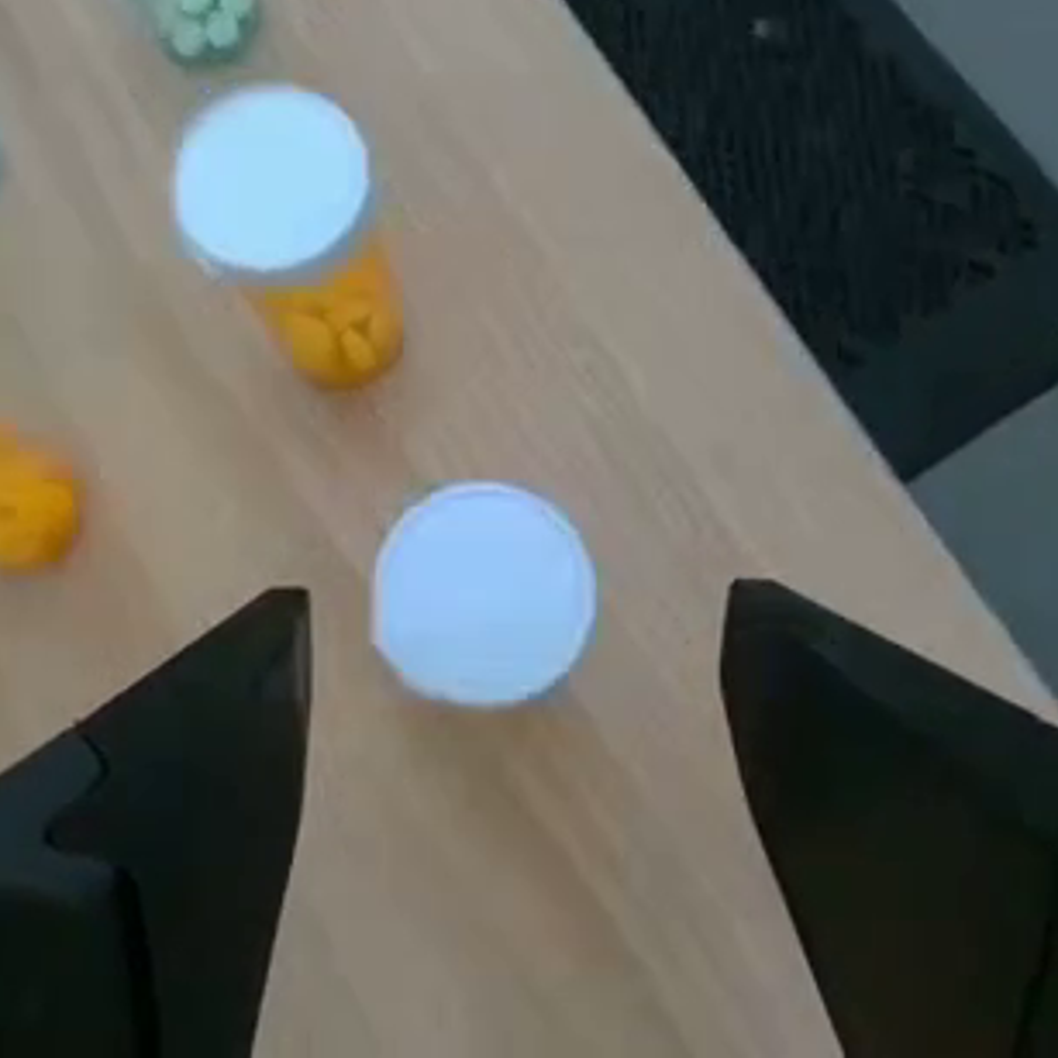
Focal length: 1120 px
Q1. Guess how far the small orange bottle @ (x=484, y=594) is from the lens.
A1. 13.1 centimeters

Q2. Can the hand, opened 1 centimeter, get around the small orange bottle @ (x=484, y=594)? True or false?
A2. false

